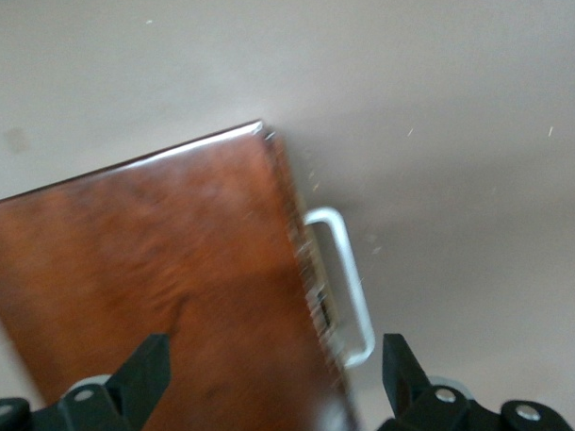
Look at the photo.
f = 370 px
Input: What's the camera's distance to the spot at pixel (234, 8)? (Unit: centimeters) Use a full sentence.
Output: In this image, the depth of the spot at pixel (234, 8) is roughly 43.7 cm.
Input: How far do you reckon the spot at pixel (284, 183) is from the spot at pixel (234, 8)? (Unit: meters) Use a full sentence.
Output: The Euclidean distance from the spot at pixel (284, 183) to the spot at pixel (234, 8) measures 0.272 m.
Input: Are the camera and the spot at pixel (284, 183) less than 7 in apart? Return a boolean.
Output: False
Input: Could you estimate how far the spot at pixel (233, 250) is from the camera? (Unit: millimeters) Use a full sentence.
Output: In camera coordinates, the spot at pixel (233, 250) has a depth of 288 mm.
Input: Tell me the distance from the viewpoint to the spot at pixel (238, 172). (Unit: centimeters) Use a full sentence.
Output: The estimated depth of the spot at pixel (238, 172) from the camera is 27.6 cm.
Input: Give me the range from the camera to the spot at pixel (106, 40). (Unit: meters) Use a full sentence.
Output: The camera sees the spot at pixel (106, 40) at a depth of 0.442 m.
